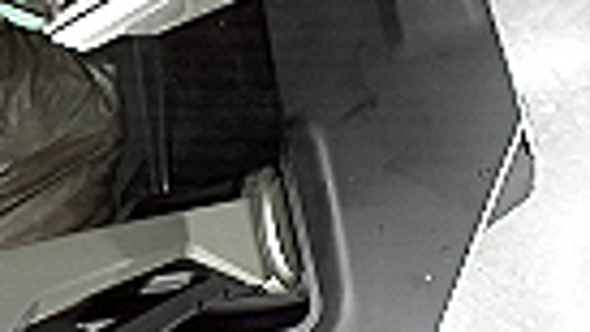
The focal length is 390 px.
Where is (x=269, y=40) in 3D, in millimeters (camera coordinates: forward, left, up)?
(443, 29, 141)

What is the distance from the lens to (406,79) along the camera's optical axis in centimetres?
39.2

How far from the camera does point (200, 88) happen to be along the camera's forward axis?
47.5 cm

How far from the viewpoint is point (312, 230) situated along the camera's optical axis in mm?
401

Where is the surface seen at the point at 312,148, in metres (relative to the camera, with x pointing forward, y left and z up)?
(0.413, -0.018, 0.018)

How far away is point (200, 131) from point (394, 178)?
0.771 ft

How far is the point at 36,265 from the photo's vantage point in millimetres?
165

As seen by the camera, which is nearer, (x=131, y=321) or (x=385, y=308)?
(x=131, y=321)

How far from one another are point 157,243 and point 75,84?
260mm

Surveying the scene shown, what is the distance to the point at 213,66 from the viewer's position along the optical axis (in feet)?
1.541

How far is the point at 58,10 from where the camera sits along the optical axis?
0.856 m

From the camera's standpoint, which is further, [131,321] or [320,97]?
[320,97]

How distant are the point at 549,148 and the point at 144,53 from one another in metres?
0.625

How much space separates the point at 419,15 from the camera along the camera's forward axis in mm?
392

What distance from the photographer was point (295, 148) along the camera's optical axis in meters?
0.419

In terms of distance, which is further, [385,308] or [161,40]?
[161,40]

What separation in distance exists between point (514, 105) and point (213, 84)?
32.1 cm

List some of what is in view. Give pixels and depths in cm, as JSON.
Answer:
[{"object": "floor", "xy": [587, 265], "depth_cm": 61.5}]
